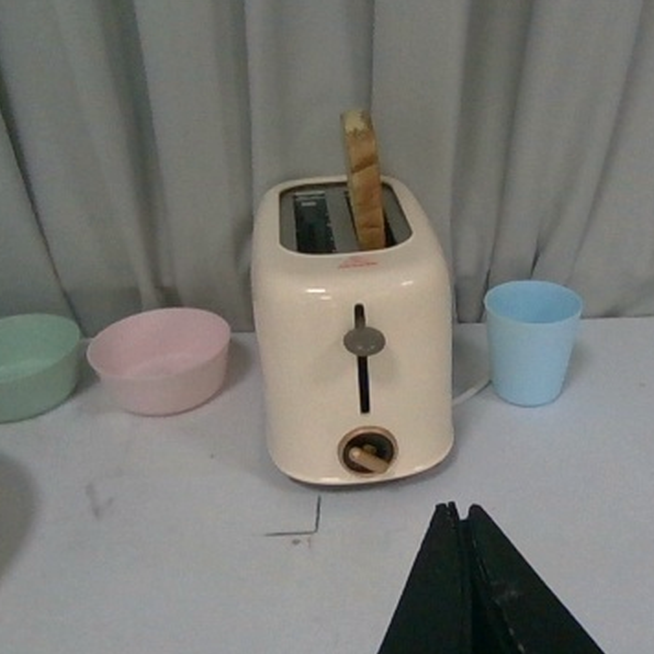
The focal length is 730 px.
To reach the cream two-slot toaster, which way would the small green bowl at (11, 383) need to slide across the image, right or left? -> Right.
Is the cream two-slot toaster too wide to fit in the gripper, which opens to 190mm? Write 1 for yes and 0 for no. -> 0
